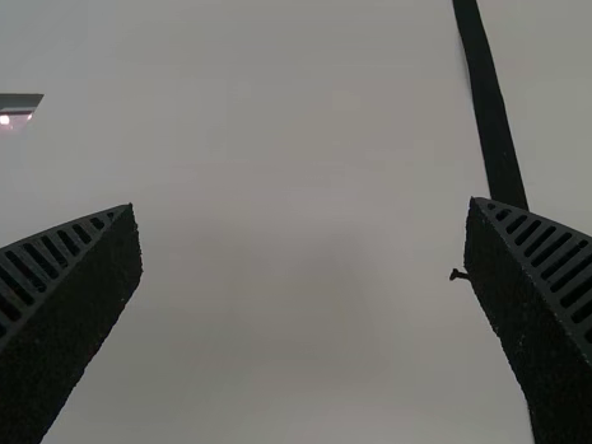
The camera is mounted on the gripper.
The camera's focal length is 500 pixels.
Pixel (162, 92): how much farther than pixel (288, 267)? About 111 mm.
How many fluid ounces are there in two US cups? Two US cups hold 16 US fluid ounces.
Tell me if pixel (97, 76) is farther away than pixel (521, 440). Reply YES or NO. YES.
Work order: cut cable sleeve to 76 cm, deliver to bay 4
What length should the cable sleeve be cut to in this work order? 76 cm
how far away is pixel (455, 210) from the black strip @ (488, 107) About 115 mm.
Along the viewing direction, how far away is the black strip @ (488, 107)? About 397 mm.
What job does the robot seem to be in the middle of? No clear task can be made out, as the open gripper is just facing a mostly bare pale surface.
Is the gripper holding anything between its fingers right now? No, there is nothing between the gripper's fingers.
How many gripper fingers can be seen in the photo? Two
